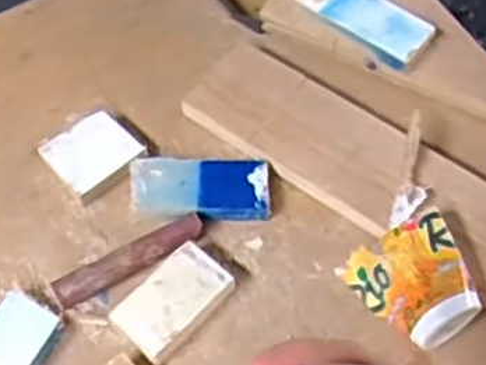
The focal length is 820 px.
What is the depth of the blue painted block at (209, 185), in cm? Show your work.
Edge pixels: (131, 186), (270, 191)
Physical size ≈ 9.2 cm
Size in the image = √((270 − 131)² + (191 − 186)²) = 139 px
Depth = focal length × physical size / size in the image = 820 × 9.2 / 139 = 54.3 cm
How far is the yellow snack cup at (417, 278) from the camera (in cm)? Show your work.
Edge pixels: (384, 234), (446, 341)
Physical size ≈ 7.4 cm
Size in the image = √((446 − 384)² + (341 − 234)²) = 124 px
Depth = focal length × physical size / size in the image = 820 × 7.4 / 124 = 48.9 cm
